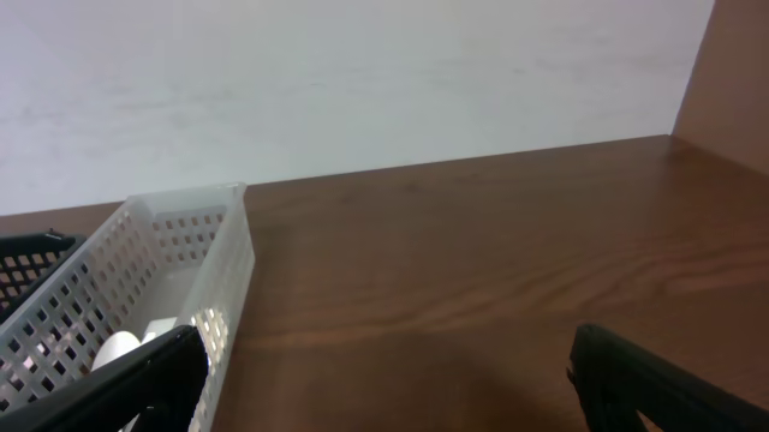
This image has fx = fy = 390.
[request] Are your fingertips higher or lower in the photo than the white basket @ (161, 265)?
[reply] lower
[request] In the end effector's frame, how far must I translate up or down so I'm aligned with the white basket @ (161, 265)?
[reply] down by 15.6 centimetres
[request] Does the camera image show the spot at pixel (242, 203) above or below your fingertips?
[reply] above
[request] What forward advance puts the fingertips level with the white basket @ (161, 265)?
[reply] 28.8 centimetres
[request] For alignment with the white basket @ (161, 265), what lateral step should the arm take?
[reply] left by 24.2 centimetres
